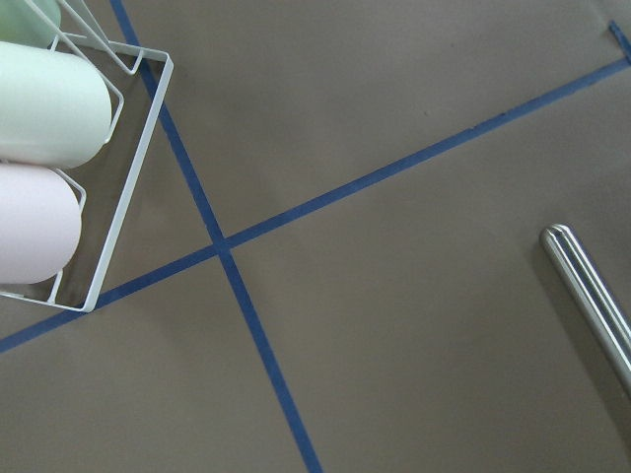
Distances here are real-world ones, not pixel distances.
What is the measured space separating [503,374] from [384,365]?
0.090m

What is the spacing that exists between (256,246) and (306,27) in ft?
0.683

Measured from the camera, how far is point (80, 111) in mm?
281

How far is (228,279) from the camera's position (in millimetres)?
365

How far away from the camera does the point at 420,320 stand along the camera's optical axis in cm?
35.7

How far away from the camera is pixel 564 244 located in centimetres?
35.7

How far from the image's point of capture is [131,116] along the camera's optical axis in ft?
1.301

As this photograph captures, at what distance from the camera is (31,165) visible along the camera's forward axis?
282mm

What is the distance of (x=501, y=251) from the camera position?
1.210ft

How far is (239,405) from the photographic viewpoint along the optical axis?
34.3 centimetres

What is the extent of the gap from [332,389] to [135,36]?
1.157 feet

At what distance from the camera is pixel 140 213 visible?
377mm

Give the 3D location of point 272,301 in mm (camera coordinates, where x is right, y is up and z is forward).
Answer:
(-34, -49, 361)

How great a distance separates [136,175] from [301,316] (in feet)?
0.593

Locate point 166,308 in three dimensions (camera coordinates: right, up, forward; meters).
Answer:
(-0.117, -0.055, 0.360)

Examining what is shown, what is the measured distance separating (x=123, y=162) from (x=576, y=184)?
1.245 feet

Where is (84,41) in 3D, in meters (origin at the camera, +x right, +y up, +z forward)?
(-0.208, 0.178, 0.411)

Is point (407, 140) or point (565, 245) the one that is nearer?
point (565, 245)

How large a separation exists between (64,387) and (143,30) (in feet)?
1.028

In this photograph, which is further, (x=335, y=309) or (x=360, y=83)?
(x=360, y=83)

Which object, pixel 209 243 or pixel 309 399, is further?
pixel 209 243
